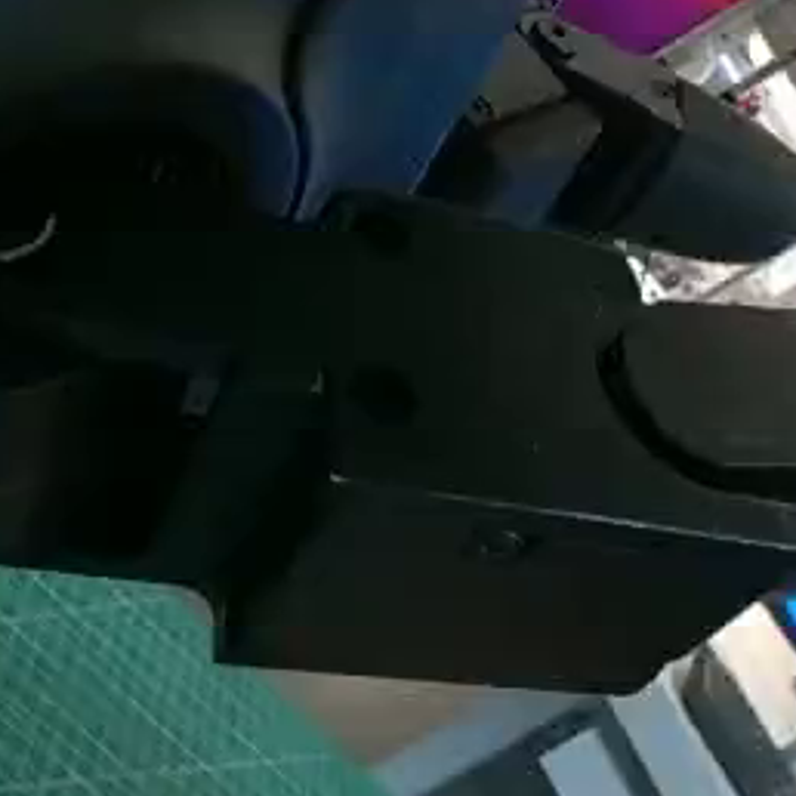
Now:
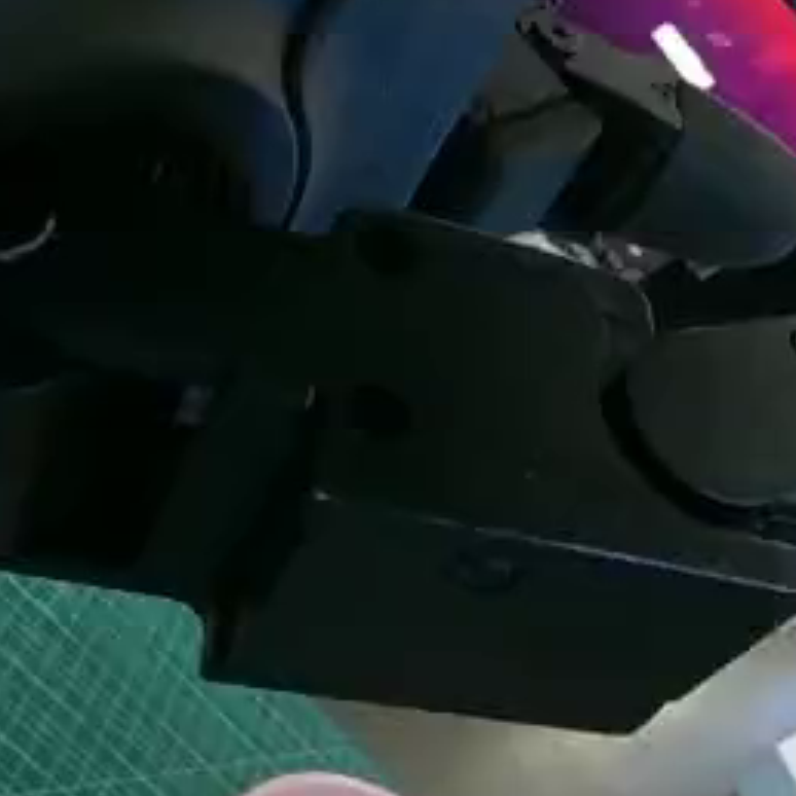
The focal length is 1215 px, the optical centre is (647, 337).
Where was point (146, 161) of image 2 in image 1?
on the gripper
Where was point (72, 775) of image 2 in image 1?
out of view
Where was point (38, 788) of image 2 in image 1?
out of view
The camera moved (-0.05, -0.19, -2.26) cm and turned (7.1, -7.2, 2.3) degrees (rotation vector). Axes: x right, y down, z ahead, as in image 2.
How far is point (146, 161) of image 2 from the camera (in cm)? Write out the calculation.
Match in image 1: it moves with the camera, so can't triangulate
Estimated depth ≈ 6.9 cm
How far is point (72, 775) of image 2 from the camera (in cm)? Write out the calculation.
Match in image 1: out of view, so can't triangulate
Estimated depth ≈ 37.4 cm
